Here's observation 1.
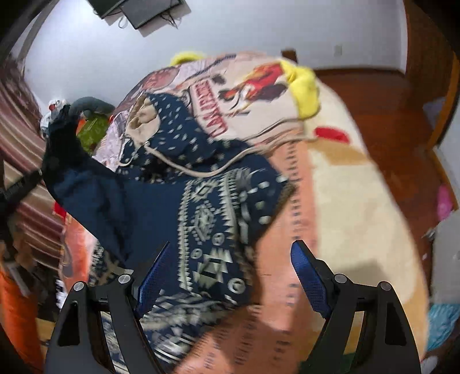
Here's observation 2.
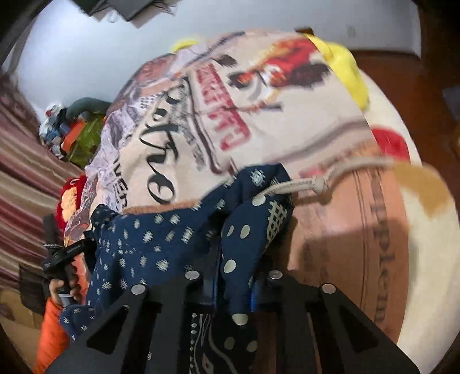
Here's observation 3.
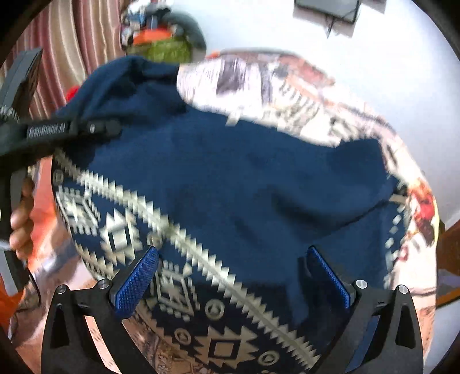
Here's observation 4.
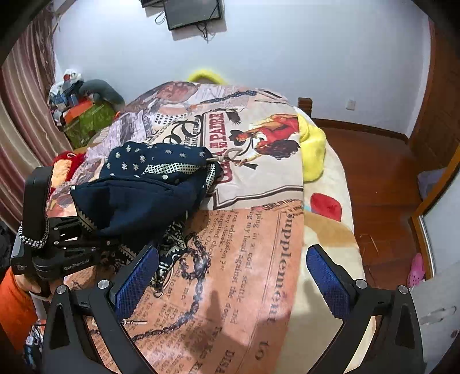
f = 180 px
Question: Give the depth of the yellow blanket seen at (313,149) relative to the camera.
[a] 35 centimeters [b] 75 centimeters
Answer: a

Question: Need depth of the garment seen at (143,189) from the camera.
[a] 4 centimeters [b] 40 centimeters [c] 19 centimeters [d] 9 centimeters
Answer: c

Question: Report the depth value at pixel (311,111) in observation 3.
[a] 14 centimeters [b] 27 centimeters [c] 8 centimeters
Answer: b

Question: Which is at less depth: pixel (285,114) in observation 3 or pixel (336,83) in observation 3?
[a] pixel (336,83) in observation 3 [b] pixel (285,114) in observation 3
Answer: b

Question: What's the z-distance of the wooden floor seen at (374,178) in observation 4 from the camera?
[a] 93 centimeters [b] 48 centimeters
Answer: a

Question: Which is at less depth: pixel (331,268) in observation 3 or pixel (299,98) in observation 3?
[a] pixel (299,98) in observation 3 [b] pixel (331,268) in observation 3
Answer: b

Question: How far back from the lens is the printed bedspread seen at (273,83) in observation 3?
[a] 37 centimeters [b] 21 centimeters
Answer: a

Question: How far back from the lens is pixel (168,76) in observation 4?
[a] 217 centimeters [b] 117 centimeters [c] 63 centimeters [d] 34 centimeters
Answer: b

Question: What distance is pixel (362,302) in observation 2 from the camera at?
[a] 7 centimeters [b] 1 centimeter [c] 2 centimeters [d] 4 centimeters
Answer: a

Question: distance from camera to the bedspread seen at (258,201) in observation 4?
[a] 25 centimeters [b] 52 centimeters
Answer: a

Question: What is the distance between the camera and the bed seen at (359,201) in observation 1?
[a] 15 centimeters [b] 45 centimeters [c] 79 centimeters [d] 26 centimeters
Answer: a

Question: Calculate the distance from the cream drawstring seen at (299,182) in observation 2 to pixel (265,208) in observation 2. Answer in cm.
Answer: 3 centimeters

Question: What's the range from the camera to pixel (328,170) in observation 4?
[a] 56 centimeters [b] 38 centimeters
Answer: b

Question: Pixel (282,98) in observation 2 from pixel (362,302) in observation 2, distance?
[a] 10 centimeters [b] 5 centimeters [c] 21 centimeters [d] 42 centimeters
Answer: c

